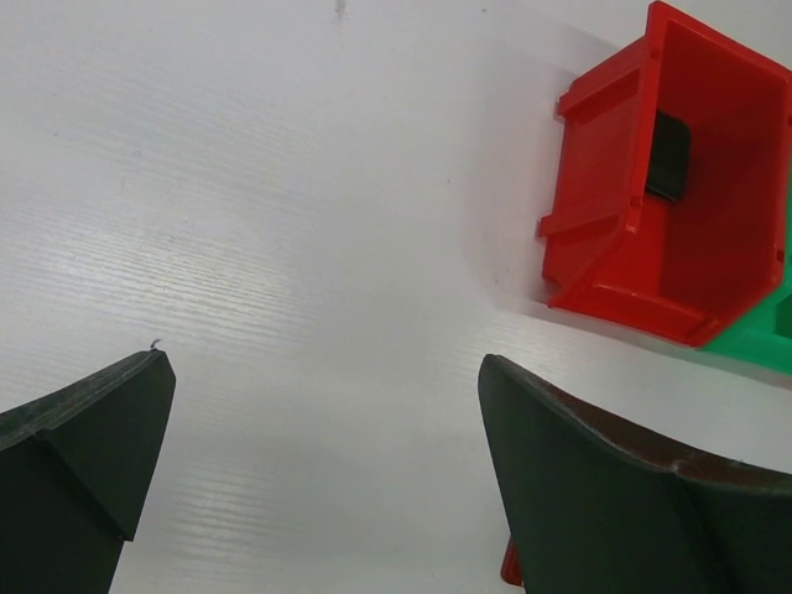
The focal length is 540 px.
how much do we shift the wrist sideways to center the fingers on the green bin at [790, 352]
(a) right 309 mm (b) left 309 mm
(a) right 309 mm
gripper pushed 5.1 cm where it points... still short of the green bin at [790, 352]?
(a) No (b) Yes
(b) Yes
